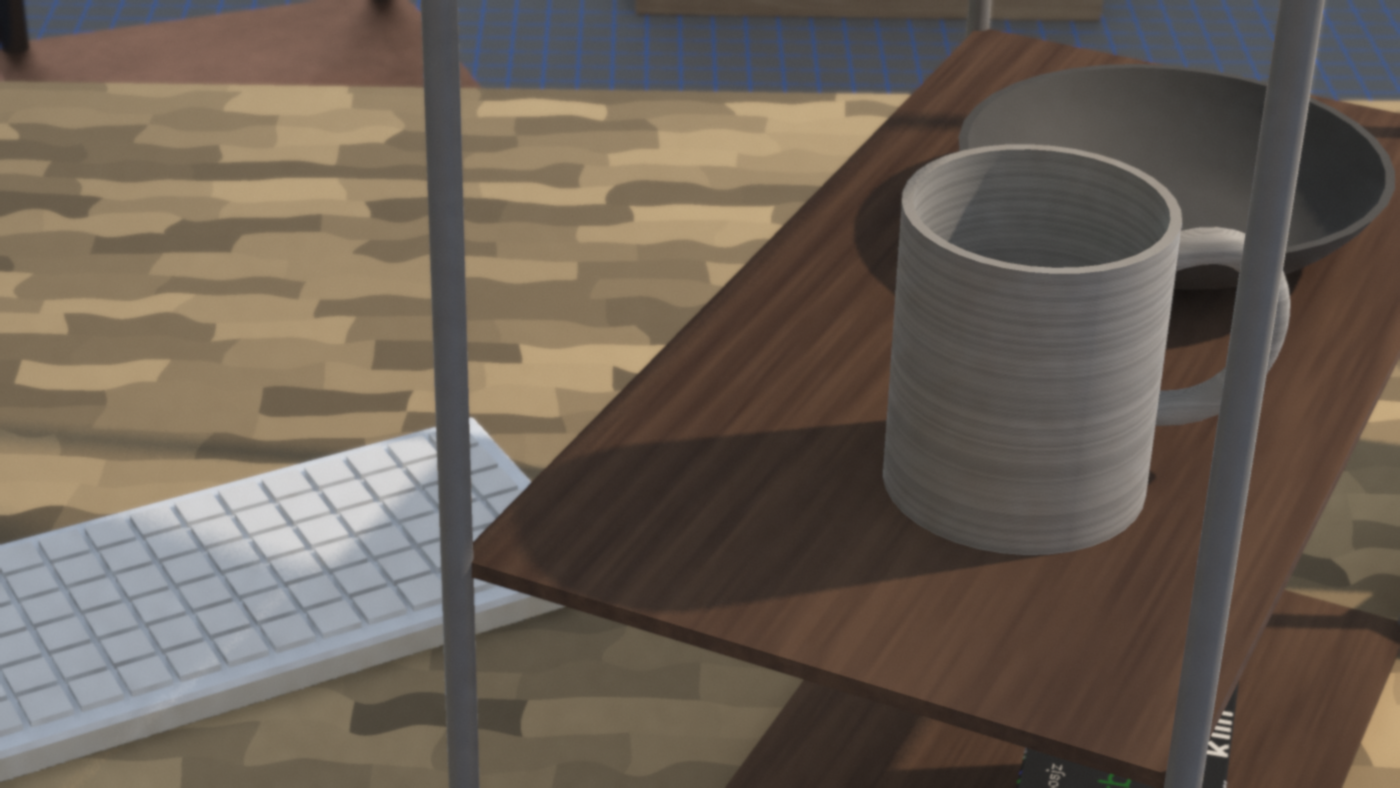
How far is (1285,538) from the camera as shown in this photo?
0.721 metres

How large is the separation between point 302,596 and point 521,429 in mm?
170

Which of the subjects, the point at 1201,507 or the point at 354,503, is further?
the point at 354,503

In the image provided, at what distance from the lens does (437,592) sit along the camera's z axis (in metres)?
1.035

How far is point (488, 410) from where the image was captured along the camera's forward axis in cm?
118.3

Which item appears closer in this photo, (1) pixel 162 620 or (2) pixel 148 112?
(1) pixel 162 620

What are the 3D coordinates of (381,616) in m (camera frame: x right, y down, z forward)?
(-0.123, 0.086, 1.022)

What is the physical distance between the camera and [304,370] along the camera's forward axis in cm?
120.8

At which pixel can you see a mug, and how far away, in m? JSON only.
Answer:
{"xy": [1038, 350], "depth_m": 0.678}

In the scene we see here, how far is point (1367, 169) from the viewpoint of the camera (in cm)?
85.7

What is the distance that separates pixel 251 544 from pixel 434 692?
0.364 ft

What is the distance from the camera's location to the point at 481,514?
108.2cm

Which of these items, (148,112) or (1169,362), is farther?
(148,112)

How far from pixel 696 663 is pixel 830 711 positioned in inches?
2.42

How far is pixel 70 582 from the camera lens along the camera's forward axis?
1036mm

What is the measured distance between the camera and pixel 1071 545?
712 mm

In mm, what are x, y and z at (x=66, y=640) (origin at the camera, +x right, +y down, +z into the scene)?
(-240, 93, 1004)

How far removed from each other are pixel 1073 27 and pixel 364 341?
2800mm
